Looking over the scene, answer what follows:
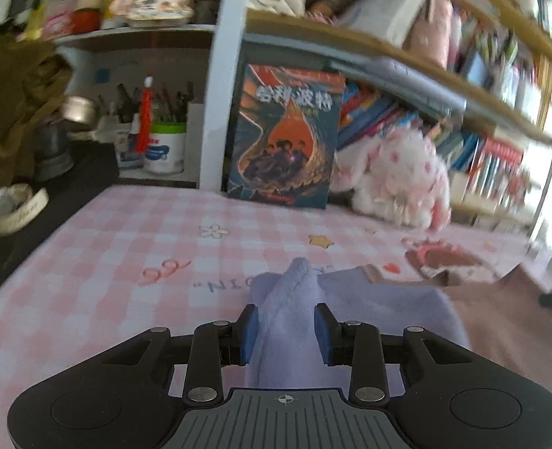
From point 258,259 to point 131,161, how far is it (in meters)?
0.402

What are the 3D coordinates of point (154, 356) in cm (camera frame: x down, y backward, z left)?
(3.8, -7.1, 3.6)

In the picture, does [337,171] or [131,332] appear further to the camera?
[337,171]

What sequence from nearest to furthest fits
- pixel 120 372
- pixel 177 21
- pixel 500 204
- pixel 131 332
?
1. pixel 120 372
2. pixel 131 332
3. pixel 177 21
4. pixel 500 204

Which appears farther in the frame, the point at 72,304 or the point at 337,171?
the point at 337,171

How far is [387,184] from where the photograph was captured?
465 millimetres

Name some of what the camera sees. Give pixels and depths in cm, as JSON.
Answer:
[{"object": "pink desk", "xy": [114, 253], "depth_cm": 27.4}]

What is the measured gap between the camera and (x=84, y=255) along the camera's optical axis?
259 mm

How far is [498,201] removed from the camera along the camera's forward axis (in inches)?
24.45

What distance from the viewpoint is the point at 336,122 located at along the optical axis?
43.7 cm

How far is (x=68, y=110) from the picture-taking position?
1.307 ft

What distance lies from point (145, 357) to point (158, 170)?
0.515 meters

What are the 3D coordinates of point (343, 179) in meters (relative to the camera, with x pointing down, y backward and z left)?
(-0.080, -0.490, -0.118)

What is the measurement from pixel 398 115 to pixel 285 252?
1.413ft

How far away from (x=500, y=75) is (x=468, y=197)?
324 millimetres

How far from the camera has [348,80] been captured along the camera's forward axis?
1.682 feet

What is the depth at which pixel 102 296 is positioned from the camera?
0.697 ft

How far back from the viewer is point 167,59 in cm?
62.7
